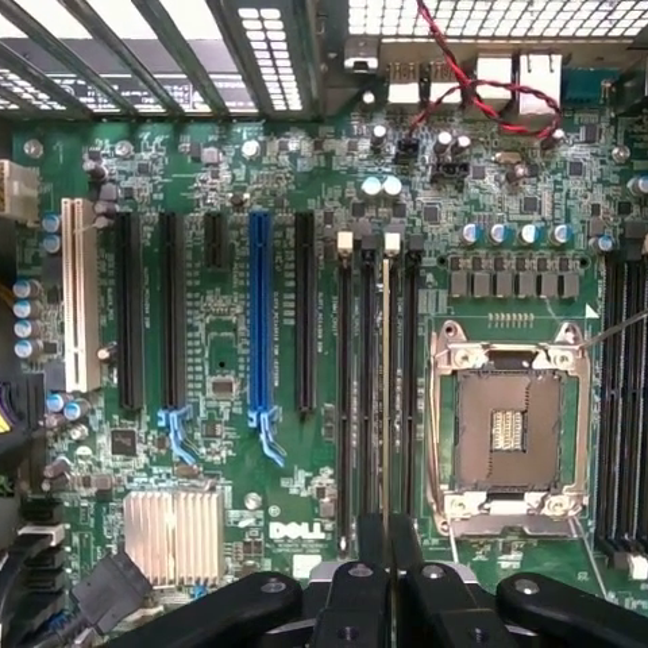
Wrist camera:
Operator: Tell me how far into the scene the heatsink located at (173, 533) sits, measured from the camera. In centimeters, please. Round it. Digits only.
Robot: 25
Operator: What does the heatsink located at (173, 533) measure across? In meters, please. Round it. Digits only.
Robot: 0.05
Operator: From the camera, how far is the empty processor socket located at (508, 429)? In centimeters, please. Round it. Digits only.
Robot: 26
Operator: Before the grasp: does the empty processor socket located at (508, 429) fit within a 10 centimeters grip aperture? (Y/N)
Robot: Y
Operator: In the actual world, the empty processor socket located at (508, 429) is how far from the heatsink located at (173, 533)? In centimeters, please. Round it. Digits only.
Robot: 17
